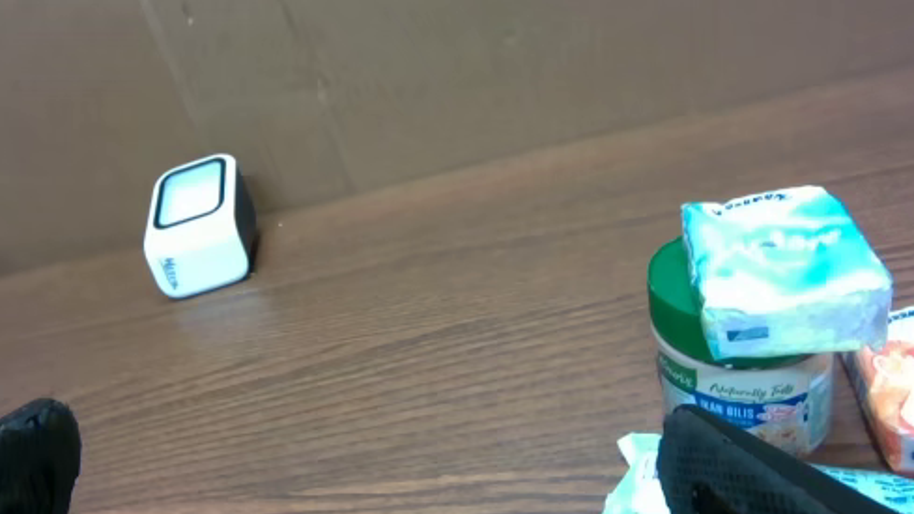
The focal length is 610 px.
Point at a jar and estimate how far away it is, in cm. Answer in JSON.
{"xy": [771, 393], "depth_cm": 21.6}
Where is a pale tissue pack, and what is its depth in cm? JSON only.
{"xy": [785, 268], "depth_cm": 20.0}
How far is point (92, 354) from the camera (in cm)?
52.5
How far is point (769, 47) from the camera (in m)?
0.529
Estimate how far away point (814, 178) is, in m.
0.417
